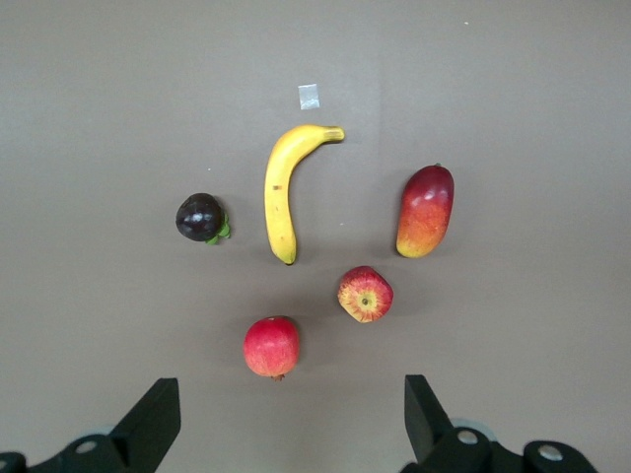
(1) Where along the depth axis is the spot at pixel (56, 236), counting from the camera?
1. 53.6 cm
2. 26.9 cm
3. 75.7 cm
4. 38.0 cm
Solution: 1
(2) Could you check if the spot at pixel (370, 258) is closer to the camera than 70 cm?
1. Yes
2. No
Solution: 1
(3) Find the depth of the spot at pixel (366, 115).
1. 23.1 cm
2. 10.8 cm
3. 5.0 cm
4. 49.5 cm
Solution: 4
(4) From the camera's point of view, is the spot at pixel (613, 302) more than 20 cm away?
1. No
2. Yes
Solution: 2
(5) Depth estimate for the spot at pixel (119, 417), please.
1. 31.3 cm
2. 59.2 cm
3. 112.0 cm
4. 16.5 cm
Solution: 2
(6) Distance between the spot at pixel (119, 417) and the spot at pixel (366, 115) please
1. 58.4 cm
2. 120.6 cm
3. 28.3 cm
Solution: 1
